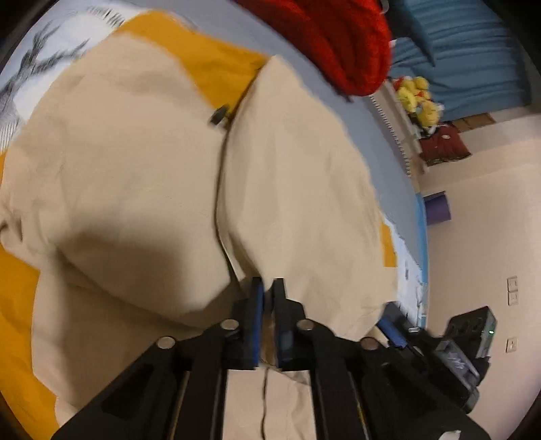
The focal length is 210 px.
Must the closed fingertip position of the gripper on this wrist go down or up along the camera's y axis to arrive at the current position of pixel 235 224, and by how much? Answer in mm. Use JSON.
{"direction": "up", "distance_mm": 38}

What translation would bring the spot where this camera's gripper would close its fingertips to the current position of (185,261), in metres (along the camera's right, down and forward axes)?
(-0.058, -0.013, 0.003)

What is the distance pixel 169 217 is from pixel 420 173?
1.628 m

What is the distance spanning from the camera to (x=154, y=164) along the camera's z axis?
0.131m

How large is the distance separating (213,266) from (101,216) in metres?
0.088

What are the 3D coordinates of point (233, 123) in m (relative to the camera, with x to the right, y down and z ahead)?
(-0.032, -0.094, 0.167)

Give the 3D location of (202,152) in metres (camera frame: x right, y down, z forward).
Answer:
(-0.055, -0.063, 0.155)

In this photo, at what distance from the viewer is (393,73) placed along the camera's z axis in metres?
1.043

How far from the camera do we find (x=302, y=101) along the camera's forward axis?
8.76 inches

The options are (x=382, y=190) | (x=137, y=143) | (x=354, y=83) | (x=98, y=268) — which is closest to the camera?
(x=98, y=268)

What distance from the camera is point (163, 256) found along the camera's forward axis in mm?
126

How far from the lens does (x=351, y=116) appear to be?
514 millimetres

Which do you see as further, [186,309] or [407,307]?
[407,307]

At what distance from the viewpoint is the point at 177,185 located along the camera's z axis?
0.140m

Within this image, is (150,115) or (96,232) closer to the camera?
(96,232)

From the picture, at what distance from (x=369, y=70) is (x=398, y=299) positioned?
0.658m

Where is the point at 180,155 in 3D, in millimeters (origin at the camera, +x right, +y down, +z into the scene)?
(-70, -57, 144)

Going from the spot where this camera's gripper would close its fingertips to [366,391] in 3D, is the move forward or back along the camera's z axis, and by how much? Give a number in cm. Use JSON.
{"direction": "back", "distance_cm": 8.4}

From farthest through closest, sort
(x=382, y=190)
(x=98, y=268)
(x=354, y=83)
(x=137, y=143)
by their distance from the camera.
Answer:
(x=382, y=190) → (x=354, y=83) → (x=137, y=143) → (x=98, y=268)

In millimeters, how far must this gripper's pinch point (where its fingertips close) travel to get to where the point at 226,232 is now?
48

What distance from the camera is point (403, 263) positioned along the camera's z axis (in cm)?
60.9

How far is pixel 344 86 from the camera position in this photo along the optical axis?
0.455 m

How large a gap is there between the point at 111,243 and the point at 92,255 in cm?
1.6

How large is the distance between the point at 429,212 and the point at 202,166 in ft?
4.894

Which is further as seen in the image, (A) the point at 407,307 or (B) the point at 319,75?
(A) the point at 407,307

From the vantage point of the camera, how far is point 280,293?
11.6 cm

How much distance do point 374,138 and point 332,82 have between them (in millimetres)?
275
